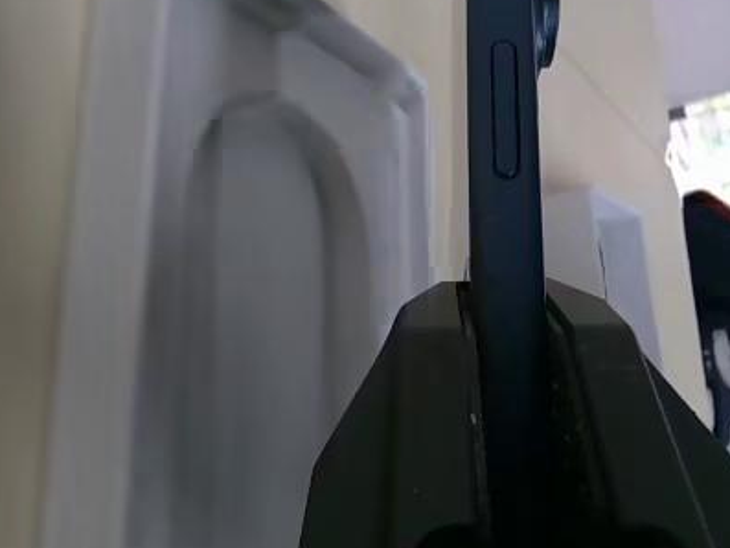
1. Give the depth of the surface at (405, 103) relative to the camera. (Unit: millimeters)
approximately 225 millimetres
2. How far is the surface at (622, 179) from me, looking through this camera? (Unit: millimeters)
approximately 517 millimetres
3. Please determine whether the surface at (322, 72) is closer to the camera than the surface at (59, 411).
no
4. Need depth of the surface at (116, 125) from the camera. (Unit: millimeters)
approximately 131 millimetres
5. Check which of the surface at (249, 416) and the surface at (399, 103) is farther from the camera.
the surface at (399, 103)
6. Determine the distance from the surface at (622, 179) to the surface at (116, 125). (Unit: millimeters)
approximately 452 millimetres
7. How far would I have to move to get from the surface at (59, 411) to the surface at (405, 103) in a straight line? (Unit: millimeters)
approximately 141 millimetres
